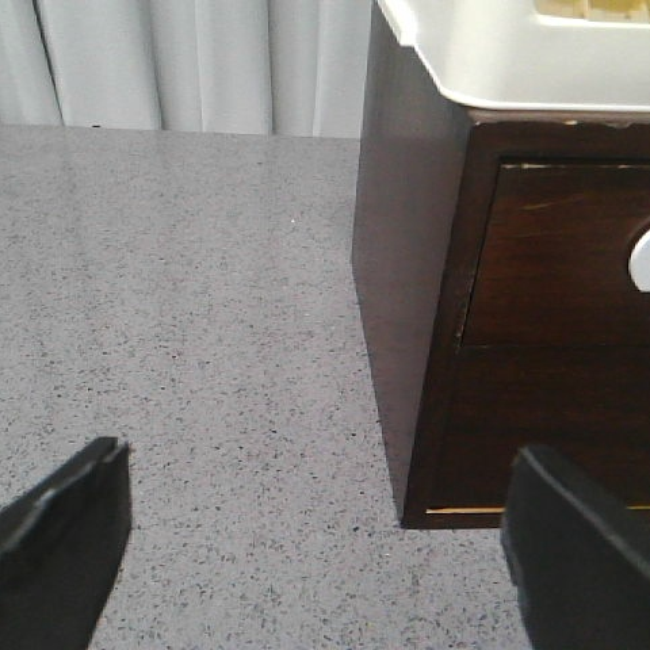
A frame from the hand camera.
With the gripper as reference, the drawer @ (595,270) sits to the right.
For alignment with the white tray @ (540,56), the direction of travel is right.
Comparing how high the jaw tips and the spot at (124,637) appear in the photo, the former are higher.
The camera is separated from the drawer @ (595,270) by 25 cm.
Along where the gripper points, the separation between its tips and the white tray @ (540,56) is 13 cm.
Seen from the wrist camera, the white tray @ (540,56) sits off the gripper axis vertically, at 7 cm up.
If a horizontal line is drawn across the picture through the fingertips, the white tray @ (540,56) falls above it.
